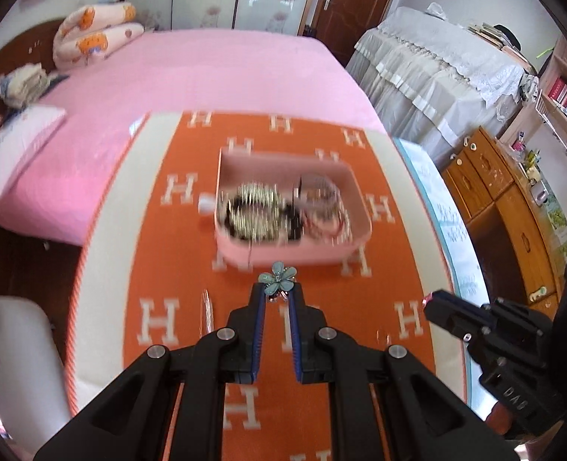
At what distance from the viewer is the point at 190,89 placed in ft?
2.112

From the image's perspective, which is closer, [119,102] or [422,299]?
[422,299]

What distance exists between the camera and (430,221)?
35.2 cm

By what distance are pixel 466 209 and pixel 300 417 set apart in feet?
3.925

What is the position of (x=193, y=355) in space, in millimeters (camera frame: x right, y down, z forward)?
(-30, 42, 64)

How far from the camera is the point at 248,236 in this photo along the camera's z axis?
24.8 cm

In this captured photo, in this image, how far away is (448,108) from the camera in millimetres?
846

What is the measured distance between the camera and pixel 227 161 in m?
0.273

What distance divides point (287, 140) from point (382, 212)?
0.648 feet

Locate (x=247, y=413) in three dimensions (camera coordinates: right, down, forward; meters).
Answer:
(-0.034, 0.178, 0.168)

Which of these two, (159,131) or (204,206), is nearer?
(204,206)

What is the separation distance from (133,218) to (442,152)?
4.733 feet

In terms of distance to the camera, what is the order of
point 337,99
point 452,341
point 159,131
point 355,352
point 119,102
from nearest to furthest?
point 355,352, point 452,341, point 159,131, point 119,102, point 337,99

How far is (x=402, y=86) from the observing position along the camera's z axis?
3.708 ft

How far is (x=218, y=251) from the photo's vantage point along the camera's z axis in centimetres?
25.0

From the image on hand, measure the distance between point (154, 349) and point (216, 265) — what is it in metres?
0.180

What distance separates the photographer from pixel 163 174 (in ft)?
0.945

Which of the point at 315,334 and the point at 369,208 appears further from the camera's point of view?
the point at 369,208

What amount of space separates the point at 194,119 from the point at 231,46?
1.058 metres

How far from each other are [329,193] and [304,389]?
237mm

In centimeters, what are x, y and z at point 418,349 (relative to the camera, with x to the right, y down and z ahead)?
(17.5, 15.4, 23.1)

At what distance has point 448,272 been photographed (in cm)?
30.3

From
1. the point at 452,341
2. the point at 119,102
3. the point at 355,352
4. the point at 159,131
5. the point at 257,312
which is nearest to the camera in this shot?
the point at 355,352
